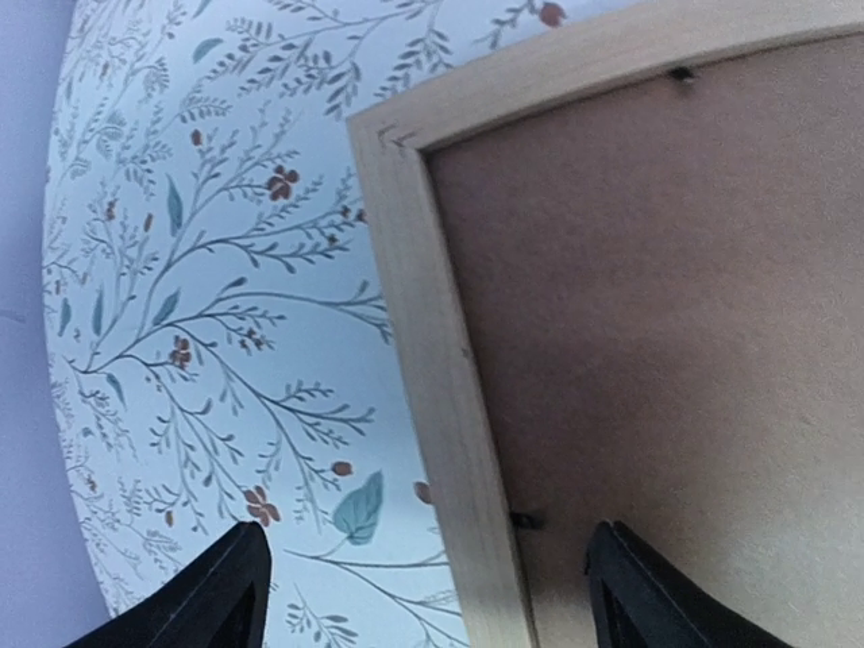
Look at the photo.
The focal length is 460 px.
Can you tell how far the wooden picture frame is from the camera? Maybe 11.0 centimeters.
